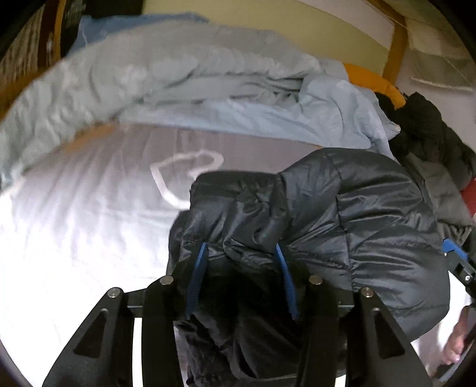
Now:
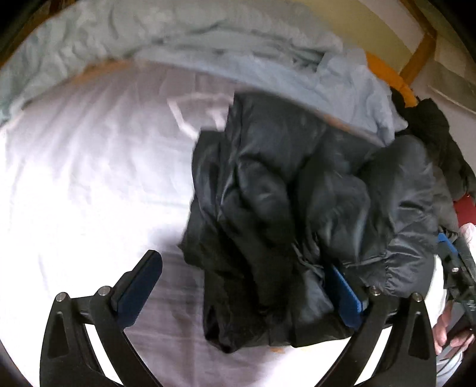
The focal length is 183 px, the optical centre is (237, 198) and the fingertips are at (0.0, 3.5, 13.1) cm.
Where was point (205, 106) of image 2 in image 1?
[186, 168]
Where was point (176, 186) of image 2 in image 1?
[161, 259]
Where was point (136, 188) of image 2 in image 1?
[127, 263]
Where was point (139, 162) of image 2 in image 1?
[128, 237]
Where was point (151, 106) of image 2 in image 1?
[136, 175]
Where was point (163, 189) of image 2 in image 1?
[150, 263]
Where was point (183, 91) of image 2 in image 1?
[165, 154]
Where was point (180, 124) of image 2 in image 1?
[162, 193]
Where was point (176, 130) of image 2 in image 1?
[159, 200]
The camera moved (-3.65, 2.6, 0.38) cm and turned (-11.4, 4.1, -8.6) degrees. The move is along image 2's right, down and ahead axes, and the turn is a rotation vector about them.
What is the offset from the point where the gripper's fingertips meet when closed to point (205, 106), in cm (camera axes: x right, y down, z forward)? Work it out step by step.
Same point in image 1: (186, 168)
Lens distortion: too large to triangulate
Depth ~ 24.2 cm
Right of the camera ~ -4.7 cm
Down from the camera ~ -13.6 cm
Offset = (right, down, depth) - fingertips = (-4.7, -13.6, 24.2) - (0.0, 3.5, 13.1) = (-4.7, -17.1, 11.1) cm
Would closing now pinch that exact spot? no
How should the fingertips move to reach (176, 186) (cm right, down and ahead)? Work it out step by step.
Same point in image 1: (161, 259)
Lens distortion: too large to triangulate
Depth ~ 16.1 cm
Right of the camera ~ -5.6 cm
Down from the camera ~ -1.1 cm
Offset = (right, down, depth) - fingertips = (-5.6, -1.1, 16.1) - (0.0, 3.5, 13.1) = (-5.6, -4.6, 3.0) cm
Would closing now pinch that exact spot? no
